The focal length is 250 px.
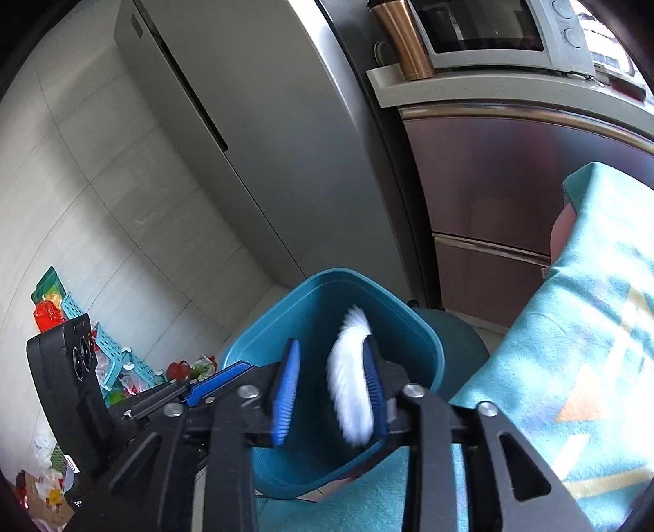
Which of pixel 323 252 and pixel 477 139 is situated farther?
pixel 323 252

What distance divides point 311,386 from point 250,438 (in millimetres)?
292

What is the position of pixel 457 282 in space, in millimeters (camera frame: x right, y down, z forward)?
(366, -4, 650)

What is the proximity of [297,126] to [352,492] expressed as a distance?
1.849ft

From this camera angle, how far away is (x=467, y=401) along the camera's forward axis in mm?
95

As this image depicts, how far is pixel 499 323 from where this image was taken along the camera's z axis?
0.642 m

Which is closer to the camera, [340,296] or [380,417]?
[380,417]

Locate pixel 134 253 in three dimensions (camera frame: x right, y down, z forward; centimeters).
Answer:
(-86.8, -13.5, 87.4)

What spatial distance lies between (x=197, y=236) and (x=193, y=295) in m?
0.296

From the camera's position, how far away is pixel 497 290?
1.854 ft

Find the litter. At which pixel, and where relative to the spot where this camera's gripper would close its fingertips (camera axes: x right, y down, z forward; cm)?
[122, 369], offset (-88.6, 33.1, 63.4)

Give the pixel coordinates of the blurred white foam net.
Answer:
(352, 393)

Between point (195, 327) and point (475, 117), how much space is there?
4.528ft

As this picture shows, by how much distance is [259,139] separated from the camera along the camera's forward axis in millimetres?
547

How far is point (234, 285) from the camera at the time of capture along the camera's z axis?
4.230 ft

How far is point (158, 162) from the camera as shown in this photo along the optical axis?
0.842 meters

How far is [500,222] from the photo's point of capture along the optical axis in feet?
1.411

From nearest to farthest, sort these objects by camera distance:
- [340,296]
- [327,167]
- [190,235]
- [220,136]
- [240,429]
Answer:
[240,429] < [340,296] < [327,167] < [220,136] < [190,235]

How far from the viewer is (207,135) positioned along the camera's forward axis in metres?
0.653
